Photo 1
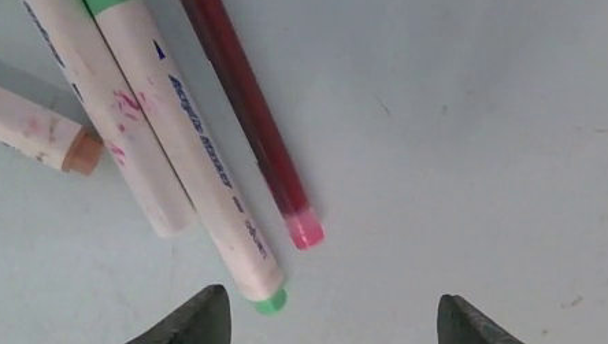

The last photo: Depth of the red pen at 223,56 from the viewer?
156 millimeters
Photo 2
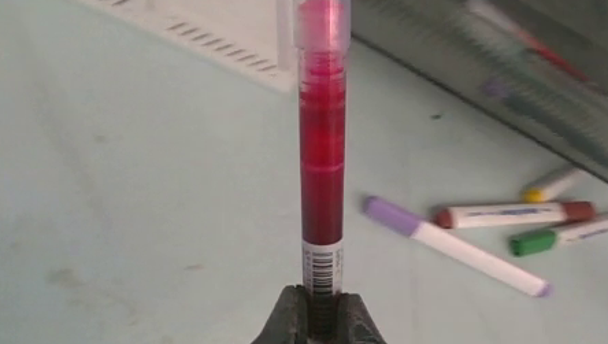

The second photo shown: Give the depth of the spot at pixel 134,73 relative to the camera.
314 millimeters
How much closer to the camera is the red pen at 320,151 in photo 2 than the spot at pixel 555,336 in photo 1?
77 millimeters
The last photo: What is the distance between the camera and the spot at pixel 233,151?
314 millimeters
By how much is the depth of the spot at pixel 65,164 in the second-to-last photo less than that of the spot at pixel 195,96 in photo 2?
167 millimeters
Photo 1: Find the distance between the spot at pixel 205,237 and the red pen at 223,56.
52 millimeters
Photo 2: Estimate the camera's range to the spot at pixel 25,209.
264 millimeters
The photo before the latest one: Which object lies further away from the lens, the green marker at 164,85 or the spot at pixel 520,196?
the spot at pixel 520,196
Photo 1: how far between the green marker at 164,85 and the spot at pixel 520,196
113 millimeters
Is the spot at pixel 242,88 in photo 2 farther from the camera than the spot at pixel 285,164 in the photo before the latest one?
yes
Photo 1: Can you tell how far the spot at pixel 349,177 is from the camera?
175 millimeters
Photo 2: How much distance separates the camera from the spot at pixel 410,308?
307 millimeters
